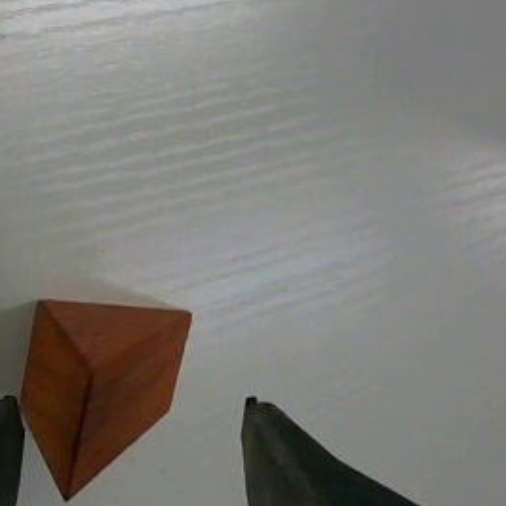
Edge to edge, how wide is the reddish-orange block (meters)? -> 0.037 meters
What is the distance between the camera and the reddish-orange block (meters)? -> 0.152 meters
